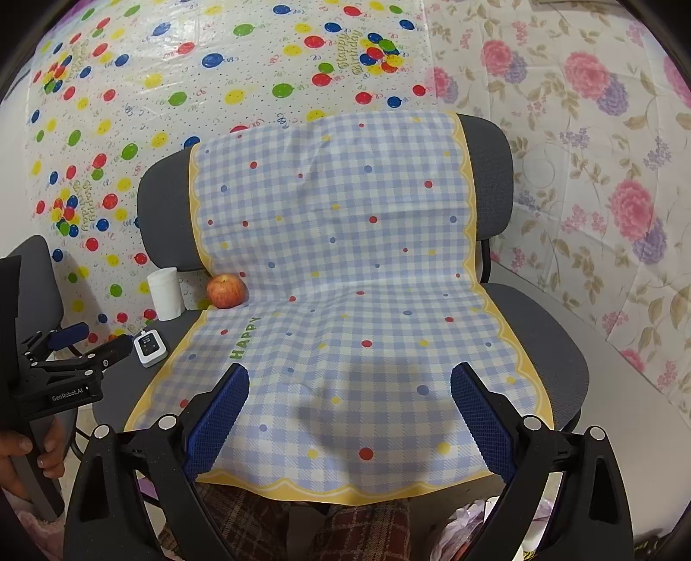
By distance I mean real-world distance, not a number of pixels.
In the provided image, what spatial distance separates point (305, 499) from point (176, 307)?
47.2 cm

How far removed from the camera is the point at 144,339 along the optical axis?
0.41 metres

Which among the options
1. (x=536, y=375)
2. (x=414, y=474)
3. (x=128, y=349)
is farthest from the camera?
(x=536, y=375)

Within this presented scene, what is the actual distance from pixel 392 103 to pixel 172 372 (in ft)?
2.74

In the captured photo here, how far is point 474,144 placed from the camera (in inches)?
16.83

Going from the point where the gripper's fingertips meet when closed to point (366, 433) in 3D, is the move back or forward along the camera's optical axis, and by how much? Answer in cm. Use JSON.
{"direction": "forward", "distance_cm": 13.2}

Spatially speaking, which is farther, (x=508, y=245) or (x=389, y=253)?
(x=508, y=245)

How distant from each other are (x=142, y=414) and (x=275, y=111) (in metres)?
0.70

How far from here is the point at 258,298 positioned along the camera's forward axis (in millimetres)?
564

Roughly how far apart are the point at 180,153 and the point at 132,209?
22.8cm

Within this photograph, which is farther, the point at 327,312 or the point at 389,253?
the point at 389,253

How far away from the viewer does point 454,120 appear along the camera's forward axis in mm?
423

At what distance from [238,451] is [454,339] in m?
0.33

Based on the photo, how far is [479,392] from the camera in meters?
0.09

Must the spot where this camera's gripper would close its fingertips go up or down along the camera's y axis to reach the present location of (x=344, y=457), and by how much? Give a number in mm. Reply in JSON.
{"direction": "down", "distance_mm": 141}

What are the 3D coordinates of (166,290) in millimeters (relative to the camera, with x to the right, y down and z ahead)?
(-390, -9, 474)

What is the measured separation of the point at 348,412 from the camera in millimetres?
281

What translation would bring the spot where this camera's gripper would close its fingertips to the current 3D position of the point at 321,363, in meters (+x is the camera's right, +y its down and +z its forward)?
(-0.037, 0.055, 0.217)

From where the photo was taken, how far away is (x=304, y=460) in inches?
9.89

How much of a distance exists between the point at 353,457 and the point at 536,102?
28.71 inches

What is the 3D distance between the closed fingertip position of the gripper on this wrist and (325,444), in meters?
0.18

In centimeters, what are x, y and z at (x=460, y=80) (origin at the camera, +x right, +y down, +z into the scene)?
(31.8, -60.7, 52.0)

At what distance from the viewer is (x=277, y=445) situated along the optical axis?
0.26 meters

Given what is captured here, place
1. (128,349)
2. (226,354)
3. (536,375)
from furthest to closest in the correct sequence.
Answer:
1. (226,354)
2. (536,375)
3. (128,349)

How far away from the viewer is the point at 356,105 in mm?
592

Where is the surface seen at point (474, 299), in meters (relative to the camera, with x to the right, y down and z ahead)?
(0.235, 0.010, 0.456)

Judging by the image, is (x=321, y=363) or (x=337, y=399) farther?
(x=321, y=363)
